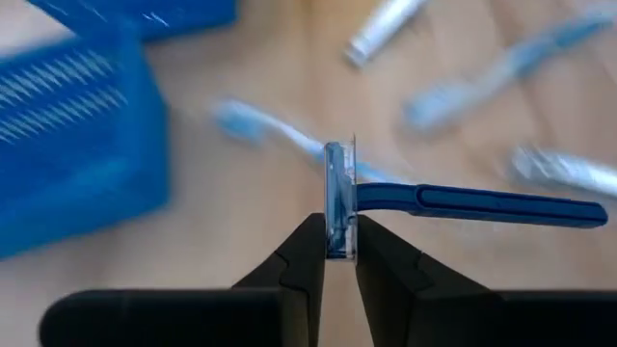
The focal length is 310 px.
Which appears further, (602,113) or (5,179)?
(5,179)

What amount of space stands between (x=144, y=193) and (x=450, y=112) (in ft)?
0.588

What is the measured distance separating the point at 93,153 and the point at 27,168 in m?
0.048

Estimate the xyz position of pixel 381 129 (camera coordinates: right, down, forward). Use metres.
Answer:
(0.043, -0.029, 0.192)

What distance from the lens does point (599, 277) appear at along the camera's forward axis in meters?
0.140

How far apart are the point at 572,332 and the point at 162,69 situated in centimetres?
28.0

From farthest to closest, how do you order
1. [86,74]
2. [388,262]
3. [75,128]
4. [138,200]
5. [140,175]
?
1. [75,128]
2. [86,74]
3. [138,200]
4. [140,175]
5. [388,262]

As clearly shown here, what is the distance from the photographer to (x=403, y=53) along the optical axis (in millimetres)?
218

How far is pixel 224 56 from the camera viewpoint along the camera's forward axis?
0.245m

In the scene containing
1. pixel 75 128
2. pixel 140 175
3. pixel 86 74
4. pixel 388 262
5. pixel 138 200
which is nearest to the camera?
pixel 388 262

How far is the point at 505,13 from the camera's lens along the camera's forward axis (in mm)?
220

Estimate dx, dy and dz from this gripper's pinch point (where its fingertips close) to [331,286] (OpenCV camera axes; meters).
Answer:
(0.000, 0.036, 0.046)

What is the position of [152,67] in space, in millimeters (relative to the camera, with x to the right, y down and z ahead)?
(-129, -88, 252)

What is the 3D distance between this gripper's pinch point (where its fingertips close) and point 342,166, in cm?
2.3

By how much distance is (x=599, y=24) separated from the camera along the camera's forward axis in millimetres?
203

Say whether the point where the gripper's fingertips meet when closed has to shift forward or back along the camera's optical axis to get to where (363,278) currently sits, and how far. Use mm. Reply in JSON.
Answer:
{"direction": "back", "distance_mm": 21}

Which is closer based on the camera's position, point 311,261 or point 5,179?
point 311,261

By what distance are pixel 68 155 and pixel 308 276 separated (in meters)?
0.232

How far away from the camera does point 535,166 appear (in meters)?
0.163

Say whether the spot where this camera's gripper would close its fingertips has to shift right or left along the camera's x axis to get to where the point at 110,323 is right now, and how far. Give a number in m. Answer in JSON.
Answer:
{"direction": "left", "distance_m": 0.033}

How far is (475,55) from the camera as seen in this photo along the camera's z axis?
208mm

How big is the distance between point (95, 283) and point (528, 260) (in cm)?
22.9

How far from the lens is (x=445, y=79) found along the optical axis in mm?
202

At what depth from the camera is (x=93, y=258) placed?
0.599ft

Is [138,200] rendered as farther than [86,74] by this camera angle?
No

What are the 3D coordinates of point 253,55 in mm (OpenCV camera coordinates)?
(-45, -93, 240)

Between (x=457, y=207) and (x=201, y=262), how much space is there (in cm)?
13.3
